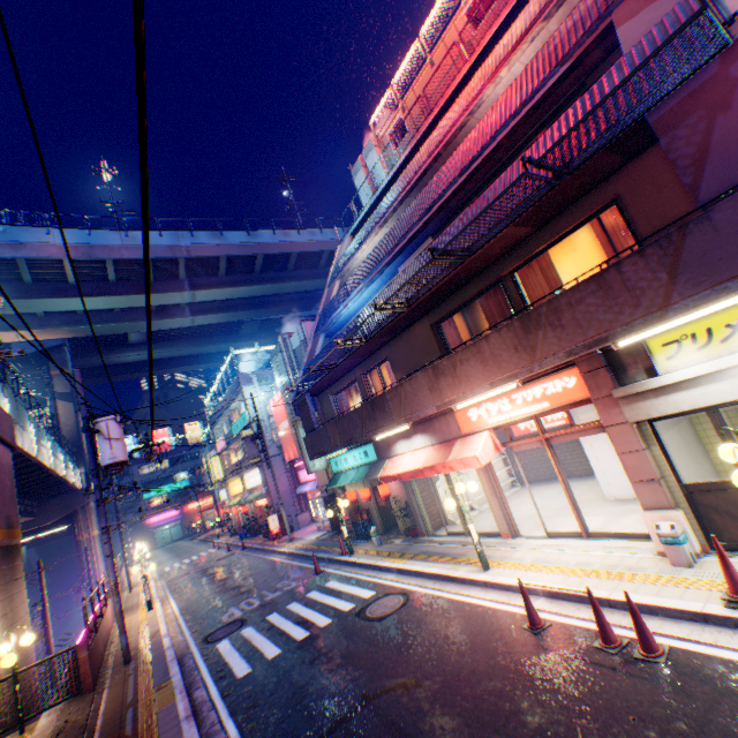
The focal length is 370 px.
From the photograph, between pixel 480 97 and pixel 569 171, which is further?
pixel 480 97

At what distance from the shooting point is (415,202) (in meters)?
13.9

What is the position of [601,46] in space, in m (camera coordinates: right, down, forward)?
(5.19, -7.20, 8.24)

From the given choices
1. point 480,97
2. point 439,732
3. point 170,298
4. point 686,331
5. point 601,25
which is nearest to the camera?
point 439,732

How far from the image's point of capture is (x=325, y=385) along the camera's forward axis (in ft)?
58.1

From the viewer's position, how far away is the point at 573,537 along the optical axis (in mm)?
9414

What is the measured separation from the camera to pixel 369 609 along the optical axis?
9.94 metres

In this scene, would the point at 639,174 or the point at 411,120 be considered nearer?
the point at 639,174

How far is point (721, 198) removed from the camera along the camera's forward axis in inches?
207

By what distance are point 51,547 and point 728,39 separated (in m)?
109

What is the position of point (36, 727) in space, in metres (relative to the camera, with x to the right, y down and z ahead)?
(-7.92, 8.53, 8.79)

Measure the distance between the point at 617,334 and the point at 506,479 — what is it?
1210 centimetres

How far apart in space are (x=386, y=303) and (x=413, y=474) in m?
5.75

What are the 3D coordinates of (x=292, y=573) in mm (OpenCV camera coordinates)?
(-3390, 9048, 16312)

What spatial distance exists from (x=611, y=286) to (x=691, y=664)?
18.2 ft

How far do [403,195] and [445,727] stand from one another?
16.5m

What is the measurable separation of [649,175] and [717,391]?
13.3 ft

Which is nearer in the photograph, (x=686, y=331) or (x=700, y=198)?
(x=700, y=198)

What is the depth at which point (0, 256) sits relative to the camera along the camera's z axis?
84.7ft

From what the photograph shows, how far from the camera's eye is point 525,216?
781 cm

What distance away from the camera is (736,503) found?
21.0ft

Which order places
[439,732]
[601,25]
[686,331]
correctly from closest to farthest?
[439,732] < [686,331] < [601,25]

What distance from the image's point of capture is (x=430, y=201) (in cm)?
1241
